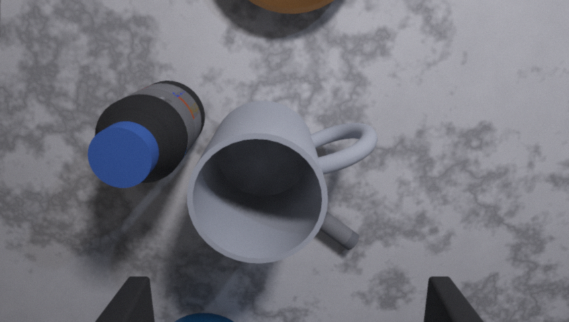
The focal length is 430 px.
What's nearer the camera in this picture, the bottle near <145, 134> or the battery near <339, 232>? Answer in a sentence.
Of the bottle near <145, 134> and the battery near <339, 232>, the lower depth value goes to the bottle.
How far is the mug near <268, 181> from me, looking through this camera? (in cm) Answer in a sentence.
The distance from the camera to the mug near <268, 181> is 31.2 cm.
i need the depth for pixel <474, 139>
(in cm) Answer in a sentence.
Looking through the camera, pixel <474, 139> is about 30.9 cm away.
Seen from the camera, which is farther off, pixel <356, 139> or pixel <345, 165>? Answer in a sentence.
From the camera's viewpoint, the farther of pixel <356, 139> and pixel <345, 165> is pixel <356, 139>.
